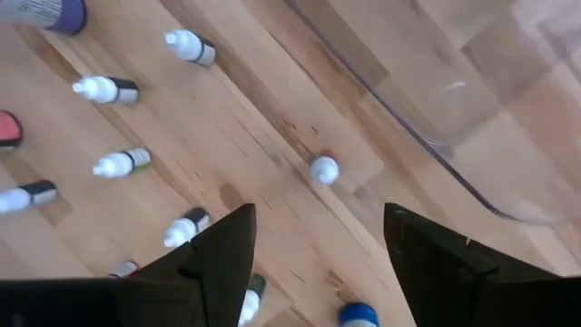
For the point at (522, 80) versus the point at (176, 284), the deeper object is the point at (522, 80).
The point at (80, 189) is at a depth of 25.5 cm.
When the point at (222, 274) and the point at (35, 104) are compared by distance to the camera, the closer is the point at (222, 274).
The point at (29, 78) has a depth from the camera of 23.9 cm.
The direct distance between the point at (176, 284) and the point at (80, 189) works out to 26.4 cm.
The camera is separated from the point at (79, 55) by 23.1 cm.
